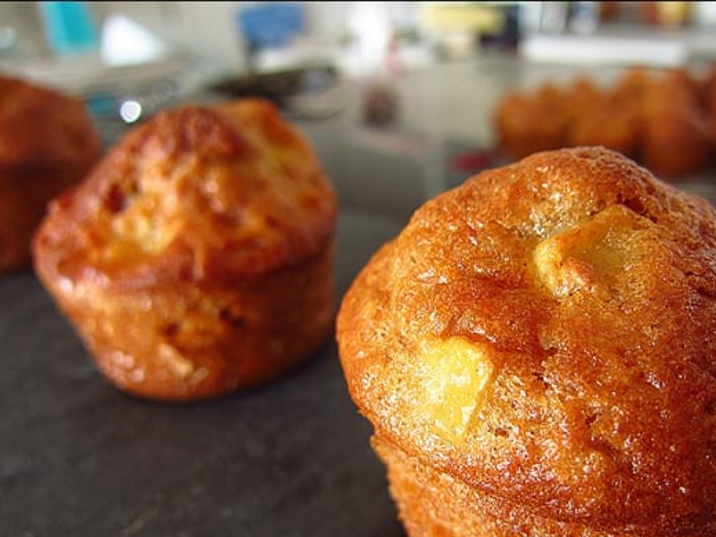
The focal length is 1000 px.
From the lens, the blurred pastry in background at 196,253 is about 200 mm away.
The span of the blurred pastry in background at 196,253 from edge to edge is 64 mm.
